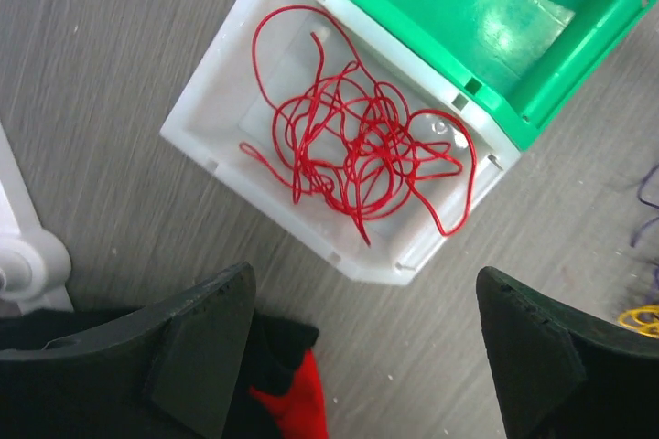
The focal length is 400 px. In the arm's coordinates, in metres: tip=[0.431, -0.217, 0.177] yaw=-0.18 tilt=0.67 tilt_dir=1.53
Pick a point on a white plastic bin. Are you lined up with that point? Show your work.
White plastic bin: at (221, 116)
Spot straight below the gripper: (390, 203)
Error right in the image ≈ -0.107 m
Error up in the image ≈ 0.062 m
Image right, in the arm's axes = (cos(yaw), sin(yaw)) = (cos(-0.18), sin(-0.18)) = (0.984, -0.179)
Image up, in the arm's axes = (-sin(yaw), cos(yaw)) = (0.179, 0.984)
Move = error right × image right + error up × image up = -0.107 × (0.984, -0.179) + 0.062 × (0.179, 0.984) = (-0.094, 0.080) m
Target = tip + move = (0.431, -0.217) + (-0.094, 0.080) = (0.337, -0.137) m
Distance to move = √((-0.094)² + 0.080²) = 0.123 m
Lined up (within 0.02 m)? 0.123 ≥ 0.02, so no
